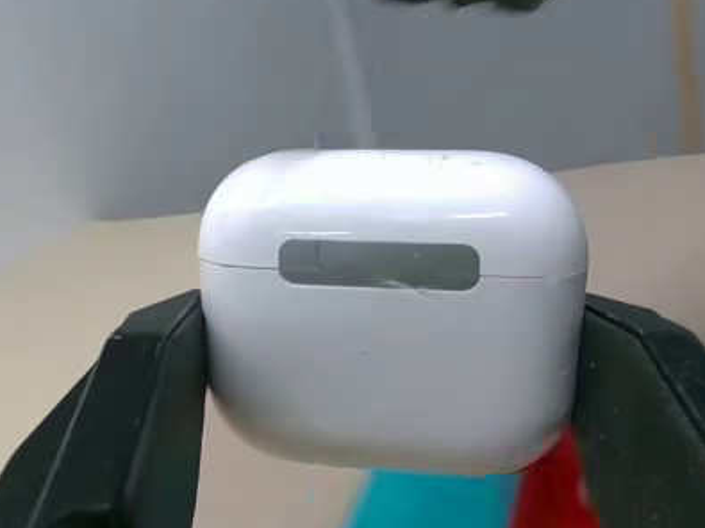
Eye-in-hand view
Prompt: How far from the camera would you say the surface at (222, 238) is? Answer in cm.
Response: 8.9

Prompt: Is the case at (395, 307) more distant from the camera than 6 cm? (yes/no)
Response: yes

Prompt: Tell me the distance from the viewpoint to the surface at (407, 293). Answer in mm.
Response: 87

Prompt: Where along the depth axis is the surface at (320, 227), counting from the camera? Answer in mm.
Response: 87

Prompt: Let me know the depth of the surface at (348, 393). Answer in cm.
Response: 9.0

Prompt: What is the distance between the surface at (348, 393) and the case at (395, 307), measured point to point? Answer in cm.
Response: 1.3

